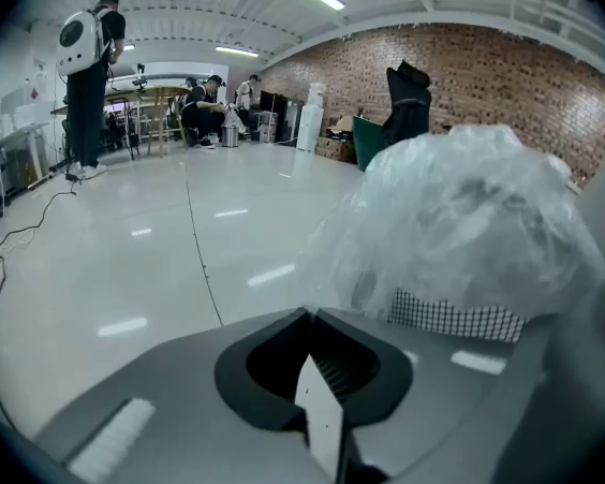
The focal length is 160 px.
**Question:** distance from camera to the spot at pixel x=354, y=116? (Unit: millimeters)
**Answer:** The spot at pixel x=354, y=116 sits about 1569 millimeters away.

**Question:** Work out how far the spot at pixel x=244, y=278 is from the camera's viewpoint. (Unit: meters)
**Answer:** About 0.321 meters.

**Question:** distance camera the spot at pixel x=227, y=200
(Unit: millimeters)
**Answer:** About 598 millimeters from the camera.

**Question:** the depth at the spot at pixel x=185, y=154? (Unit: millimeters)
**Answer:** About 1417 millimeters.

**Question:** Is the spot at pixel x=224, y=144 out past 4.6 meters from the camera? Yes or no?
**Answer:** No.

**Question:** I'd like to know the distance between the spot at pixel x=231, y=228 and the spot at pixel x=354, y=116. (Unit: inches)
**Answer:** Just about 79.4 inches.

